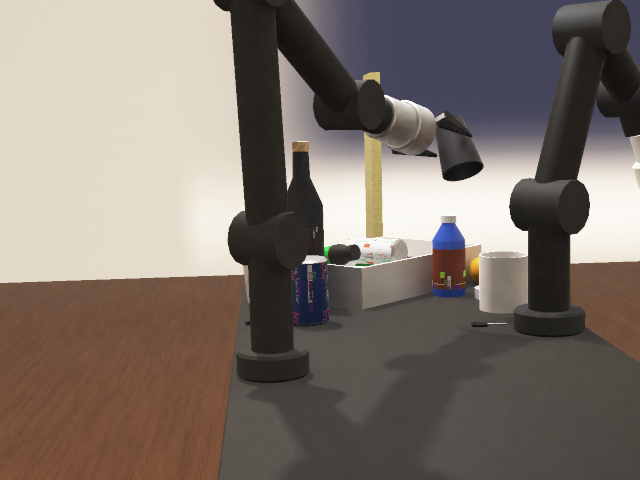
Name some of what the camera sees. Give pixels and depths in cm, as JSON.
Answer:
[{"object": "bottle", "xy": [448, 259], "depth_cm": 188.1}]

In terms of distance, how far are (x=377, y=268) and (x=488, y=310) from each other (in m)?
0.216

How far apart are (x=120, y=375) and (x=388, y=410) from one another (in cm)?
291.6

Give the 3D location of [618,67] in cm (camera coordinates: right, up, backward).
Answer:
(49.1, 28.4, -164.7)

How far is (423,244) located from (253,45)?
97.5 cm

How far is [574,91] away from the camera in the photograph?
155.7cm

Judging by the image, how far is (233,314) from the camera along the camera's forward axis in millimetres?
5106

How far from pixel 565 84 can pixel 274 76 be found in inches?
20.72

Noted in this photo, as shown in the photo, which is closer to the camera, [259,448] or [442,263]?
[259,448]

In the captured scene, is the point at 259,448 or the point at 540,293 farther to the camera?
the point at 540,293

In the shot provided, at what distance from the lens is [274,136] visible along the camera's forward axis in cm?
129.3

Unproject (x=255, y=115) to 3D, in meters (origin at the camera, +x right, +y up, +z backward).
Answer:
(-0.083, 0.160, -1.283)

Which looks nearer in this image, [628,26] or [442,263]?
[628,26]

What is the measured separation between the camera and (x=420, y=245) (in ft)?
7.094

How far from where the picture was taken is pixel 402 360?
1.418 metres

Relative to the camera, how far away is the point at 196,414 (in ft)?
11.154

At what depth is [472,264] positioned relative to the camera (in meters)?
2.010

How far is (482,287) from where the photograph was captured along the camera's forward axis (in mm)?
1748
